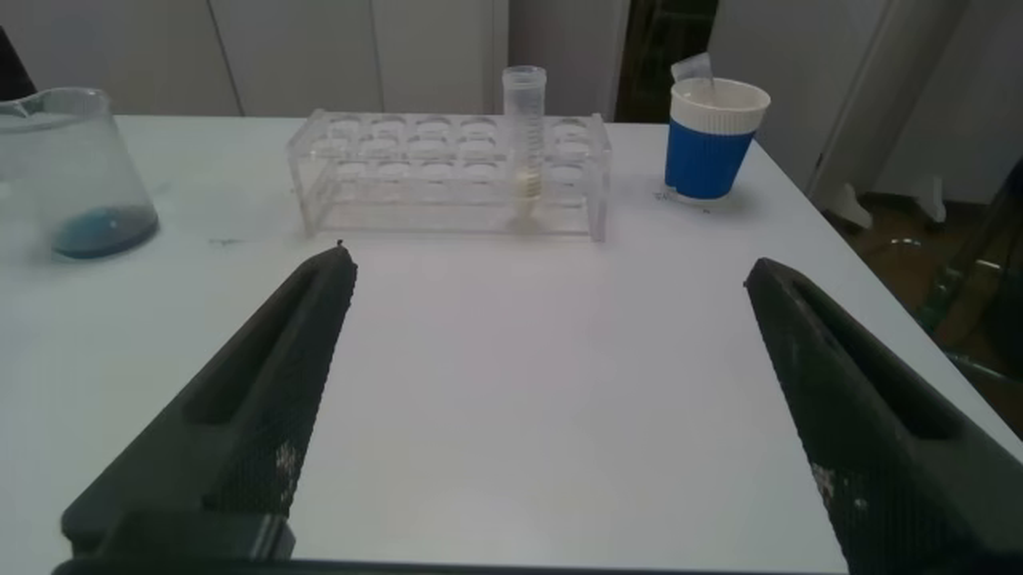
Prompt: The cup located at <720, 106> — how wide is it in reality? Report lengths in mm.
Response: About 64mm.

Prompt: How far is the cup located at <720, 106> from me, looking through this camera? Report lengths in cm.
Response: About 44cm.

